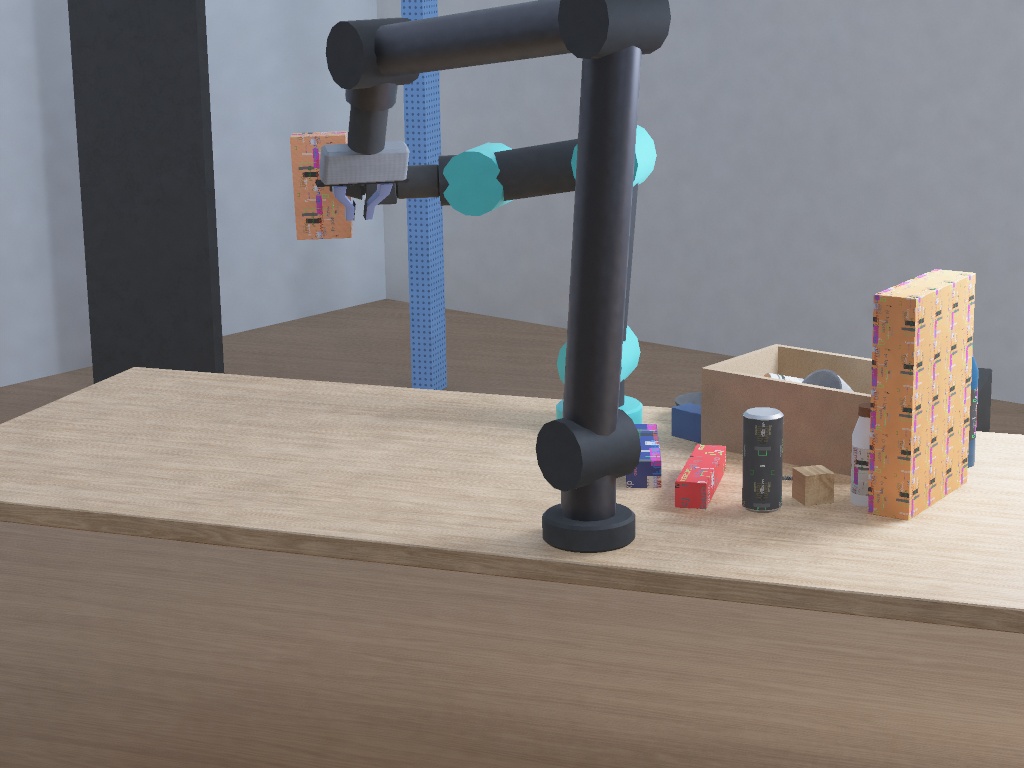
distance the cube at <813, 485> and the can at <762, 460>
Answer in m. 0.09 m.
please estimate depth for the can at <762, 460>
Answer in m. 2.64 m.
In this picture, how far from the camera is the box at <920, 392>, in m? 2.60 m.
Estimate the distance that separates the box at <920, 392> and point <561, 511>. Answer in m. 0.49 m.
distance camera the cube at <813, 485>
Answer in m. 2.68 m.
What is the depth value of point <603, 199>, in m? 2.40 m.
